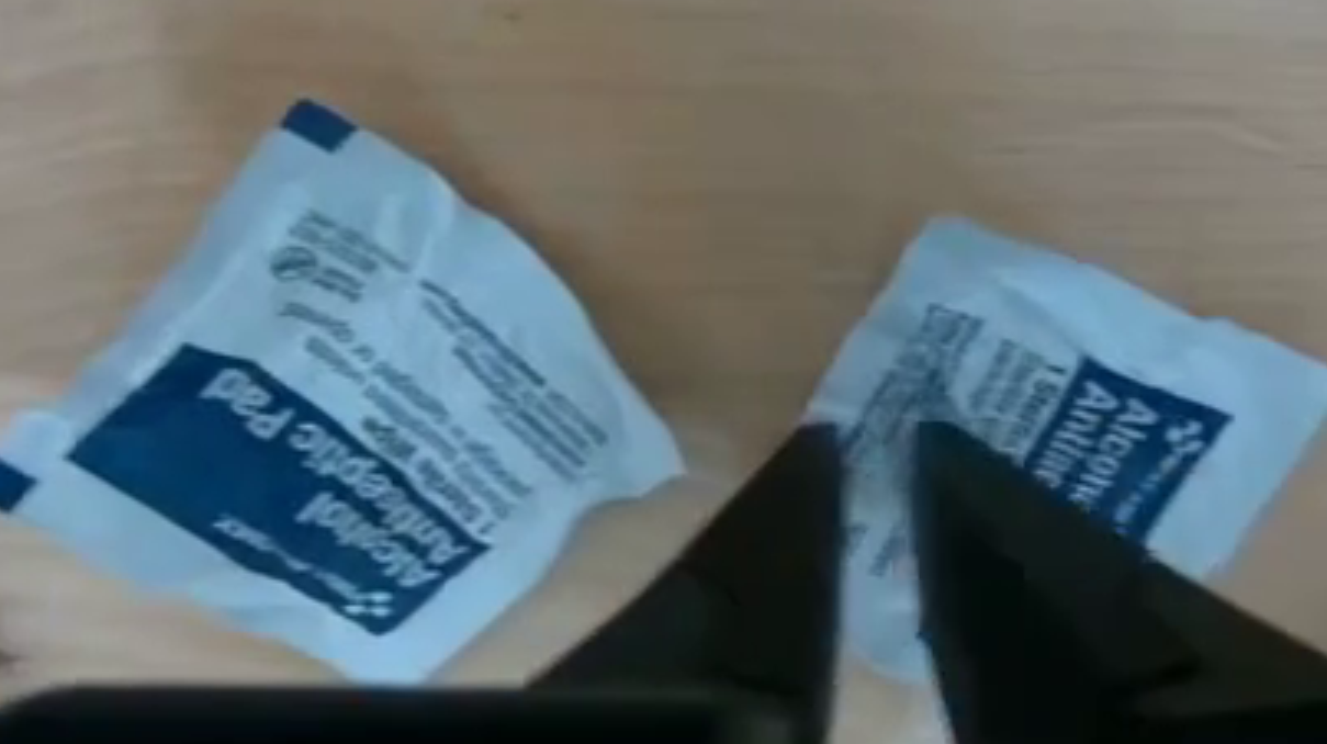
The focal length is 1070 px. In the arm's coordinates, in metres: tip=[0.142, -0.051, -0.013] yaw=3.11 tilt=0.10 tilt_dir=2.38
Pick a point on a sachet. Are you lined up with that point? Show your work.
Sachet: at (923, 357)
Where the gripper would land: (868, 454)
Offset right in the image ~ 0.005 m
Offset up in the image ~ 0.011 m
Image right, in the arm's axes = (cos(yaw), sin(yaw)) = (cos(3.11), sin(3.11)) = (-1.000, 0.032)
Image up, in the arm's axes = (-sin(yaw), cos(yaw)) = (-0.032, -1.000)
Move = offset right * image right + offset up * image up = 0.005 * (-1.000, 0.032) + 0.011 * (-0.032, -1.000) = (-0.005, -0.011) m
Goal = tip + move = (0.142, -0.051) + (-0.005, -0.011) = (0.137, -0.062) m
Distance to move = sqrt((-0.005)**2 + (-0.011)**2) = 0.012 m
Lined up (within 0.02 m)? 0.012 < 0.02, so yes
